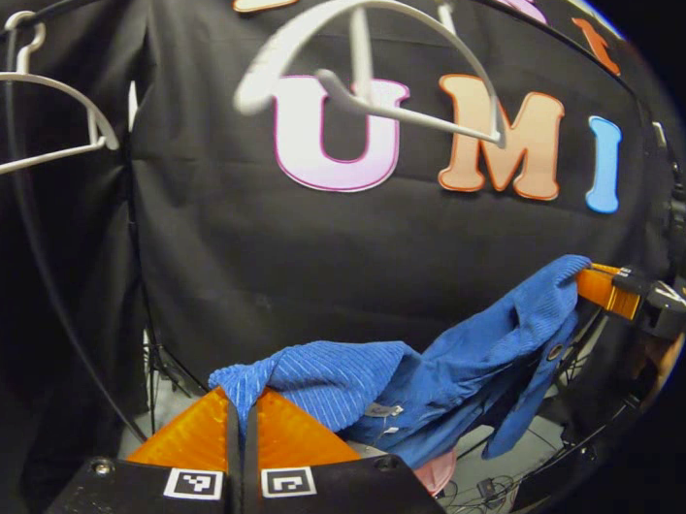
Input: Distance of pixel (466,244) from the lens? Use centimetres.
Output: I'd estimate 69 cm.
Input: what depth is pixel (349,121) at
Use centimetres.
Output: Somewhere near 61 cm.
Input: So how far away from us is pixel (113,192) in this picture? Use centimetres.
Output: Depth: 56 cm.
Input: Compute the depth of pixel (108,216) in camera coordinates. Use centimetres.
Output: Roughly 56 cm from the viewpoint.
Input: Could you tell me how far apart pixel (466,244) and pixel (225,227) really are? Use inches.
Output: Around 22 in.
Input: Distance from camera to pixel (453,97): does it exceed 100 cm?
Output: no
